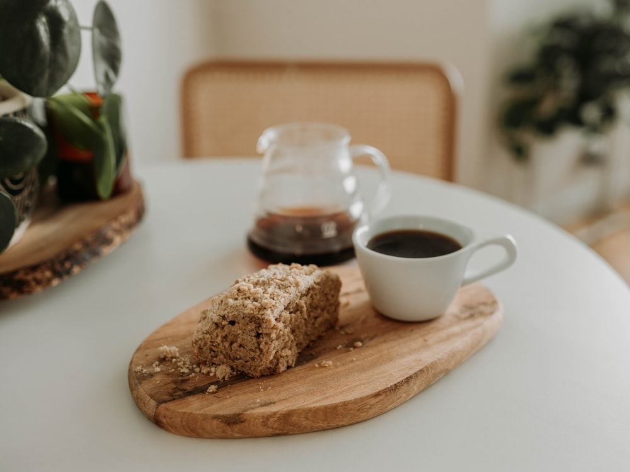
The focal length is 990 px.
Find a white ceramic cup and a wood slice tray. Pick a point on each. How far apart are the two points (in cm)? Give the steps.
White ceramic cup: pixel (423, 274), depth ~ 68.8 cm
Wood slice tray: pixel (317, 374), depth ~ 64.8 cm
Difference across the image ~ 9.7 cm
Depth difference = 68.8 - 64.8 = 4.0 cm
Total distance = sqrt(difference across the image**2 + depth difference**2) = sqrt(9.7**2 + 4.0**2) = 10.5 cm
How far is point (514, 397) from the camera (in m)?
0.644
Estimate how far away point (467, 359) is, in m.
0.683
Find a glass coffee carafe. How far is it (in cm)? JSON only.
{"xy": [312, 194], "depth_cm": 83.6}
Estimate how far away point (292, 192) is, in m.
0.838
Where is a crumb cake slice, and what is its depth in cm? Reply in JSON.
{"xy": [268, 319], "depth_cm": 63.4}
